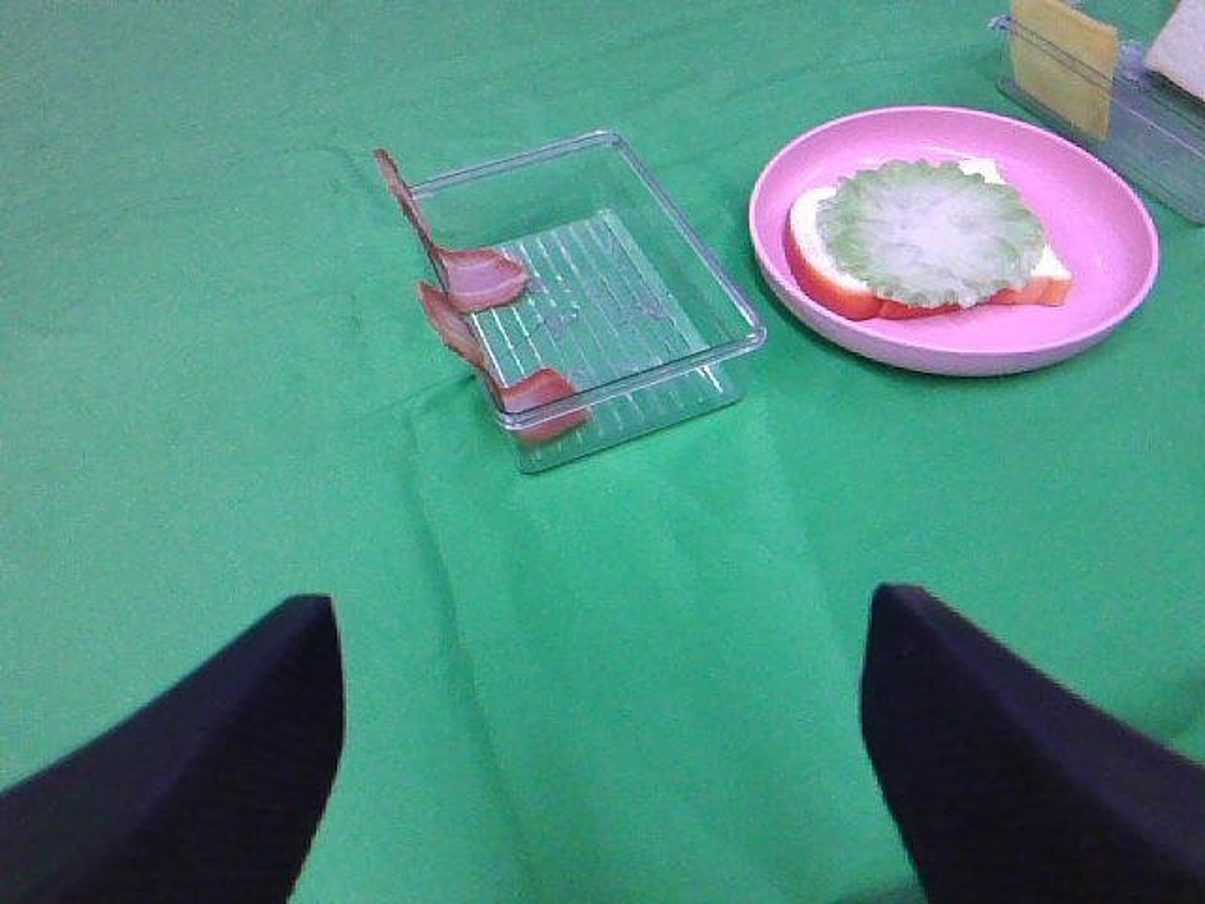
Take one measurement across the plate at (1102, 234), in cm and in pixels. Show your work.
Physical size: about 20.6 cm
Opposite edges: (754, 242), (1156, 242)
Size in pixels = 1156 - 754 = 402 px
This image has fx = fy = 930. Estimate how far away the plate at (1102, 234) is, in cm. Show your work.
Depth = focal length * physical size / size in pixels = 930 * 20.6 / 402 = 47.7 cm
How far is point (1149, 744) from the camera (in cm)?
8.0
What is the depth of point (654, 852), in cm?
33.4
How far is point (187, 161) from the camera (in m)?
0.64
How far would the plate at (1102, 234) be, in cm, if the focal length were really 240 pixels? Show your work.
Depth = focal length * physical size / size in pixels = 240 * 20.6 / 402 = 12.3 cm
